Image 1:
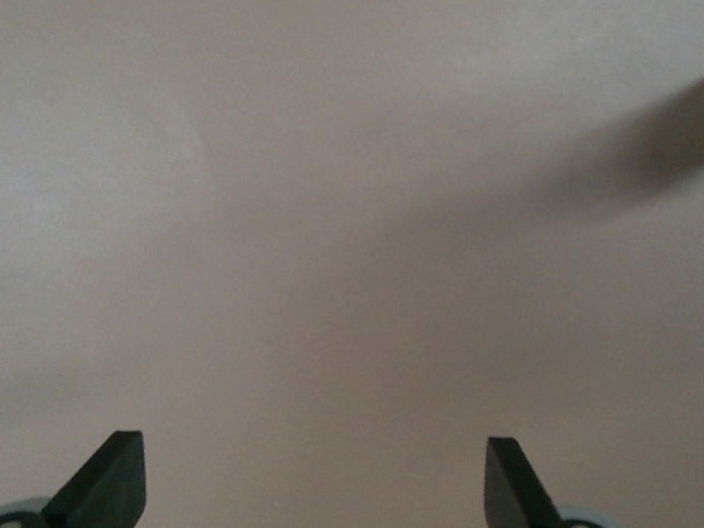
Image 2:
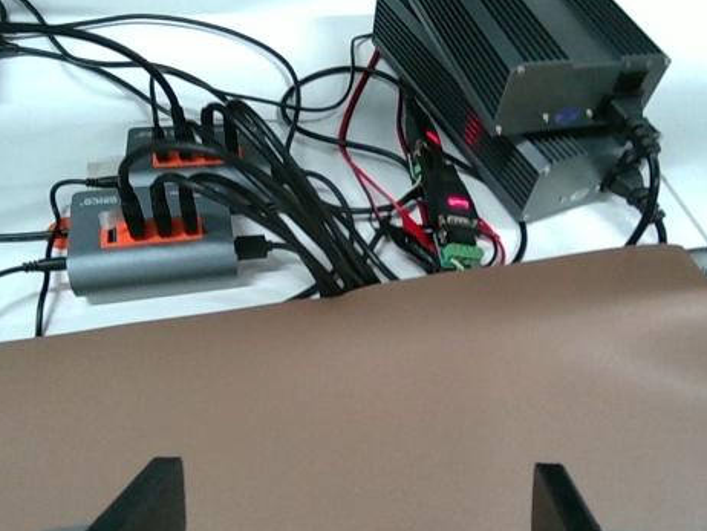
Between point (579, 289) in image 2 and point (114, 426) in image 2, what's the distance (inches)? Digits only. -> 11.3
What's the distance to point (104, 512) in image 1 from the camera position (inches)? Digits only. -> 5.0
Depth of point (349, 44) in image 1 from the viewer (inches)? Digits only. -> 18.2
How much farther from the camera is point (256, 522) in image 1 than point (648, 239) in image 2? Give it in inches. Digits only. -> 3.7
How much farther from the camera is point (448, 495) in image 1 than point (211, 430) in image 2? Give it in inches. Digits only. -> 9.4
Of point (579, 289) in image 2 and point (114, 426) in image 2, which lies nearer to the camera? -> point (114, 426) in image 2
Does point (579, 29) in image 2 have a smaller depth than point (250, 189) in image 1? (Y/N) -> Y
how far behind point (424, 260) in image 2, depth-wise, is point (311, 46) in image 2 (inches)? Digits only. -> 6.8
